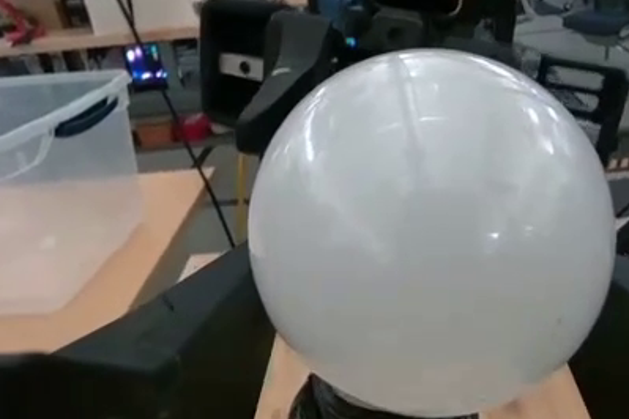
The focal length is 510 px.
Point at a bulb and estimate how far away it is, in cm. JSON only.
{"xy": [432, 213], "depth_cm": 7.0}
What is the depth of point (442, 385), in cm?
7.1
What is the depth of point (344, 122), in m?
0.08
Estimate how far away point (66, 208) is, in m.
0.68
